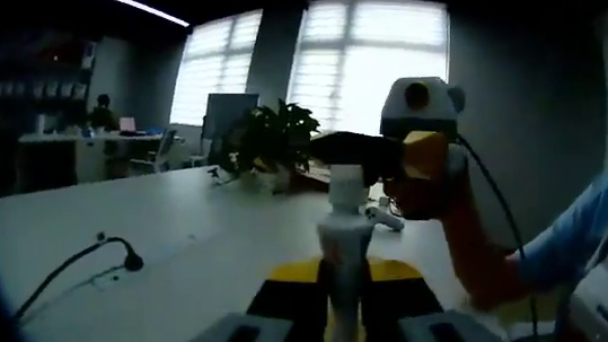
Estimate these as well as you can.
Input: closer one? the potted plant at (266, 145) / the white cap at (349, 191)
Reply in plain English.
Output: It's the white cap.
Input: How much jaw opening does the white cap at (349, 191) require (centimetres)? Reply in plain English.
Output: 1.5 cm, roughly.
